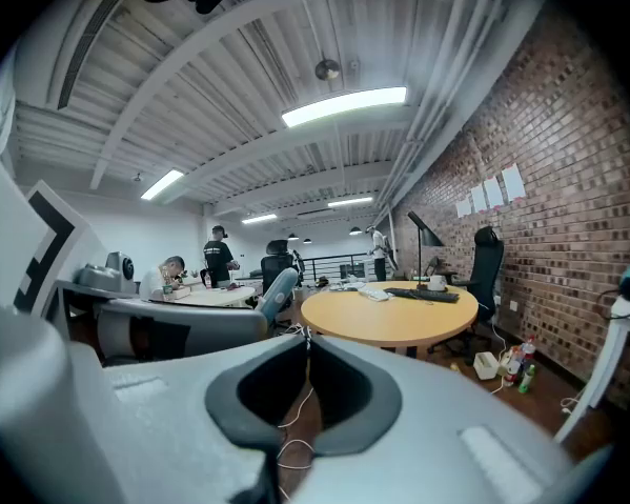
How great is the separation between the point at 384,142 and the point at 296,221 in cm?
354.1

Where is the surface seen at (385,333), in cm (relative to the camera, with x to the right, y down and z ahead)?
(24.4, 27.7, 48.7)

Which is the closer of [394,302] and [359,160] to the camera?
[394,302]

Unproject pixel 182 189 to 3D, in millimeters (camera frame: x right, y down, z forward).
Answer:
(-2703, -1301, 2570)

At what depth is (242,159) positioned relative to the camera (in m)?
2.229

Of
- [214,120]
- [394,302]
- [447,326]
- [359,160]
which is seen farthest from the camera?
[359,160]

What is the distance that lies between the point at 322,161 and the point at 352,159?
0.660m

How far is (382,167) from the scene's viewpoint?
3237 millimetres

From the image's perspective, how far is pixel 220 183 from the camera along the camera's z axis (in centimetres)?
330.6

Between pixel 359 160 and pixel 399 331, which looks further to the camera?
pixel 359 160

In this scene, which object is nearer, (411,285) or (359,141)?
(411,285)

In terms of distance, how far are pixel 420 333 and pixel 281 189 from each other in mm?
3928

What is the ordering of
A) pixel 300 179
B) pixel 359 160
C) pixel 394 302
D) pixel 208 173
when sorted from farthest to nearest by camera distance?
pixel 300 179 → pixel 359 160 → pixel 208 173 → pixel 394 302

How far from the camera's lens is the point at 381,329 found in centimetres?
51.6

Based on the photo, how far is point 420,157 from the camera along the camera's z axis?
2.554 meters

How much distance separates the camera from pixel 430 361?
1082mm

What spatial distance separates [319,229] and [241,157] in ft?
11.242

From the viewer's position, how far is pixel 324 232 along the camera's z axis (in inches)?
207.08

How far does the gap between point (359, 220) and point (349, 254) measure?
114.4cm

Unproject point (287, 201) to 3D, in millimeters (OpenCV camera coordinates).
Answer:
(-864, -1615, 4903)

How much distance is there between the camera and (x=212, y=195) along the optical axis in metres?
3.774

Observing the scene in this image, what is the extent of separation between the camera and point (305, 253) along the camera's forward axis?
5.375 m

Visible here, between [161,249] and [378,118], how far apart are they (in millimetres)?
4894
